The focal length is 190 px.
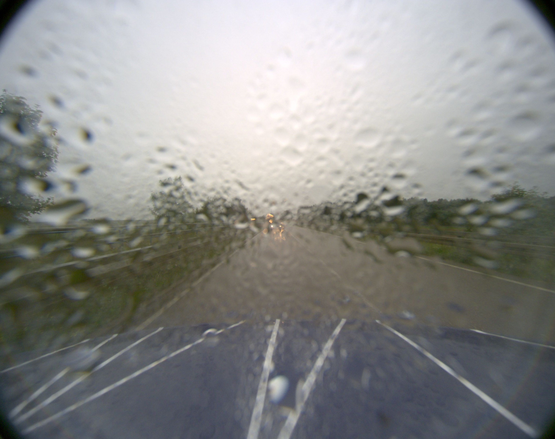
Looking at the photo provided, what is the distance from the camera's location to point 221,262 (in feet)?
26.6

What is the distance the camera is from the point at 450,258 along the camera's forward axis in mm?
6572

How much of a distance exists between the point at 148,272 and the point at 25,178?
24.1ft

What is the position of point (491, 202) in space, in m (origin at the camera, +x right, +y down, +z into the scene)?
(11.38, -1.02, 10.43)

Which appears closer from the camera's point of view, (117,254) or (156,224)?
(117,254)

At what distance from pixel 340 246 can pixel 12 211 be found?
47.8 ft

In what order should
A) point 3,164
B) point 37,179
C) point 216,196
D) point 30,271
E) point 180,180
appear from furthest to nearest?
point 216,196 > point 180,180 > point 37,179 > point 3,164 > point 30,271

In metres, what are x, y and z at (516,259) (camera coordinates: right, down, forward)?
(6.18, 0.97, 5.06)

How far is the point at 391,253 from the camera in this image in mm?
8691

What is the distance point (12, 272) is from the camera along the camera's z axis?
5137mm

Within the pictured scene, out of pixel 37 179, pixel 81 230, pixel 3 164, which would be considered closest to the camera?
pixel 3 164

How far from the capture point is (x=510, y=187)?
31.8 ft

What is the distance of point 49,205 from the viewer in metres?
8.91

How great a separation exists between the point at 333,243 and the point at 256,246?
5.03 m

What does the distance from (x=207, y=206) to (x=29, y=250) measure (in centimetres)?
2210

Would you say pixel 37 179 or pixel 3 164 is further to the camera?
pixel 37 179

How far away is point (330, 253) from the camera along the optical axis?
9.21 metres

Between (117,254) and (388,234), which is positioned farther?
(388,234)

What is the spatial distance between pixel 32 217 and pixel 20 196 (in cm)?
101

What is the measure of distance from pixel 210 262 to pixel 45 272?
4667mm

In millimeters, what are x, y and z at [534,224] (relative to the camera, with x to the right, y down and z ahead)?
(11888, 128, 9050)

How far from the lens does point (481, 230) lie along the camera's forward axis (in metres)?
10.2

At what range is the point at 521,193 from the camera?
9542mm
